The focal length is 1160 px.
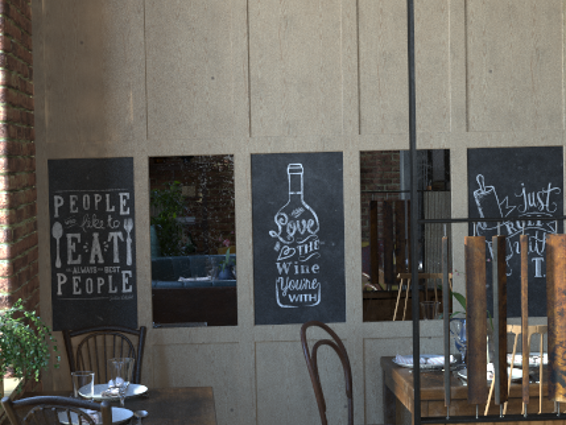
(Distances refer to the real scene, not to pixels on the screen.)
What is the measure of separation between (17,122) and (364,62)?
1579 millimetres

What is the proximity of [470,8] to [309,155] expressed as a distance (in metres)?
0.97

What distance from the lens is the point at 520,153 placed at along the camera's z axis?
5.27m

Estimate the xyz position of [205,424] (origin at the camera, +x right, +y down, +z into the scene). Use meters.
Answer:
(-0.26, 0.72, 3.94)

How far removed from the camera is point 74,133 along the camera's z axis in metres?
5.10

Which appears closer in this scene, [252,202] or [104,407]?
[104,407]

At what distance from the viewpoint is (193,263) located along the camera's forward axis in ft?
17.0

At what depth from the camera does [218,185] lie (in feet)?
17.0

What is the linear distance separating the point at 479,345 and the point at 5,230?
1842mm

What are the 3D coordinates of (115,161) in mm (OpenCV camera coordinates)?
(-745, -226, 5125)

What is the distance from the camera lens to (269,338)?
5207 mm

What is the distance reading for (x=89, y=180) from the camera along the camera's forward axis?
16.8 ft

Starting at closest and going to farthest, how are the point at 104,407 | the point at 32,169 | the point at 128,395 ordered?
the point at 104,407 < the point at 128,395 < the point at 32,169

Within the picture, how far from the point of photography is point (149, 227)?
203 inches

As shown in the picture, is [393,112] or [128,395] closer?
[128,395]

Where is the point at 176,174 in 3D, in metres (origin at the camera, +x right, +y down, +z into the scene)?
(-0.48, -0.17, 5.15)

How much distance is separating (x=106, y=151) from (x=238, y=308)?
0.91 metres

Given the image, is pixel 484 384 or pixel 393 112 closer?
pixel 484 384

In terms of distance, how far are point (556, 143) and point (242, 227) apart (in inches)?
57.2

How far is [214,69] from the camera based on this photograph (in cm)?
514

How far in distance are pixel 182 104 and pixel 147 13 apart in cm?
43

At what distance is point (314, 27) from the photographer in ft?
17.0

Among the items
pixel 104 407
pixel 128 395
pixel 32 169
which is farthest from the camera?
pixel 32 169
